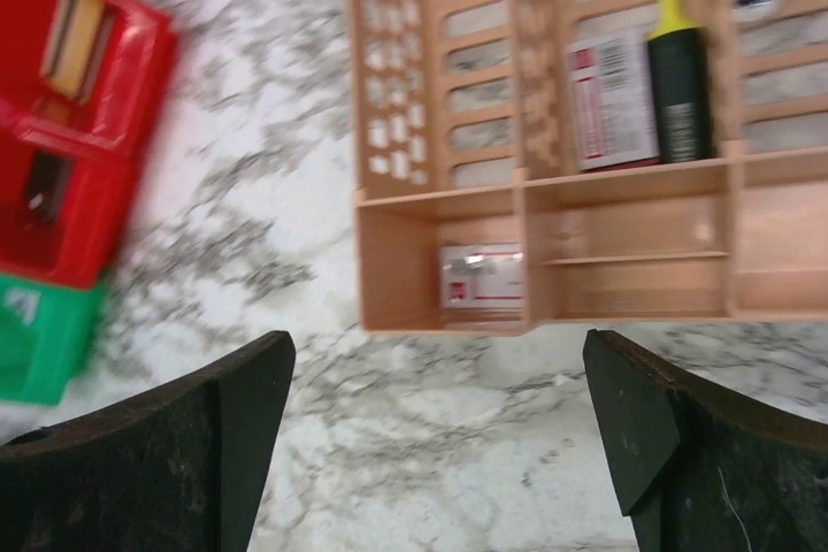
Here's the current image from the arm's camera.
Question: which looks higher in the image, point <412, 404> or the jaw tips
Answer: In the image, the jaw tips appear higher than point <412, 404>.

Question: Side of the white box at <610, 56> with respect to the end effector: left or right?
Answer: Right!

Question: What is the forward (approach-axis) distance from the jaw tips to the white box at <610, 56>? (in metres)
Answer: Around 0.175 metres forward.

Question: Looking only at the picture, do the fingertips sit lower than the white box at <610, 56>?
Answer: Yes.

